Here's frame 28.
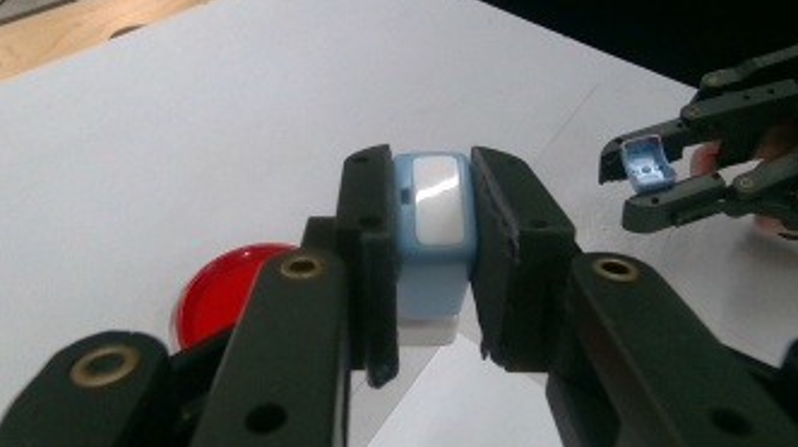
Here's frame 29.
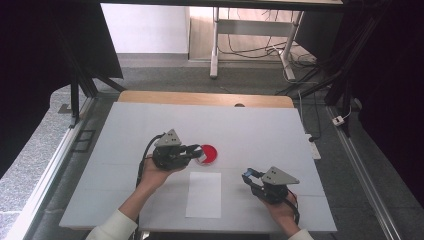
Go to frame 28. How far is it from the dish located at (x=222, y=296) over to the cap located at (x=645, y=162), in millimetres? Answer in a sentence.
A string stretched from the dish located at (x=222, y=296) to the cap located at (x=645, y=162) would measure 195 mm.

